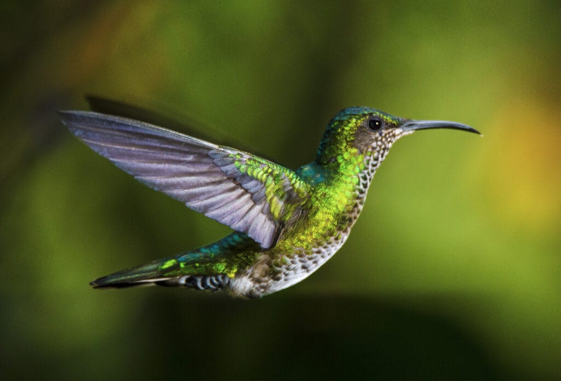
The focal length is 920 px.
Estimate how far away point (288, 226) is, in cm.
23.0
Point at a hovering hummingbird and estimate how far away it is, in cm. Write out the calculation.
Pixel: (250, 197)
Opposite edges: (76, 135), (477, 132)
Size in the image = √((477 − 76)² + (135 − 132)²) = 401 px
True size ≈ 10.0 cm
Distance = focal length × true size ÷ size in the image = 920 × 10.0 ÷ 401 = 22.9 cm
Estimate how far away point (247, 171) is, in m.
0.221
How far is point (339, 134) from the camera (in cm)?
23.3
